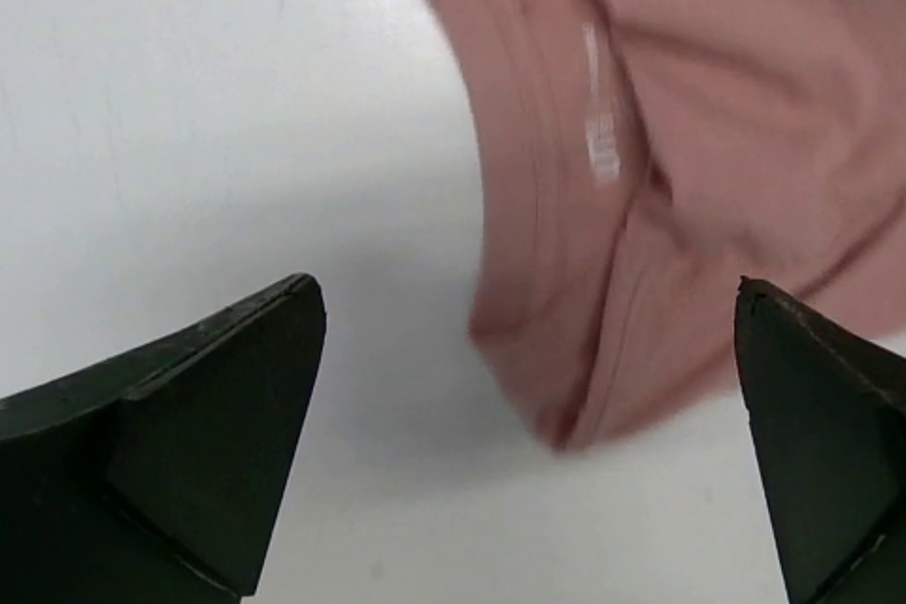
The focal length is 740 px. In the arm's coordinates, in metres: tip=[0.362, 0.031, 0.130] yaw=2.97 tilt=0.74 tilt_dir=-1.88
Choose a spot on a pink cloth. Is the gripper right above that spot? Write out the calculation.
Pink cloth: at (782, 29)
Where the gripper would land: (501, 207)
Error right in the picture ≈ 0.096 m
Error up in the picture ≈ 0.061 m
Picture right, in the arm's axes = (cos(yaw), sin(yaw)) = (cos(2.97), sin(2.97)) = (-0.985, 0.171)
Picture up, in the arm's axes = (-sin(yaw), cos(yaw)) = (-0.171, -0.985)
Move = error right × picture right + error up × picture up = 0.096 × (-0.985, 0.171) + 0.061 × (-0.171, -0.985) = (-0.105, -0.044) m
New position = tip + move = (0.362, 0.031) + (-0.105, -0.044) = (0.257, -0.013) m
Length of the move = √((-0.105)² + (-0.044)²) = 0.114 m
Lined up (within 0.02 m)? 0.114 ≥ 0.02, so no
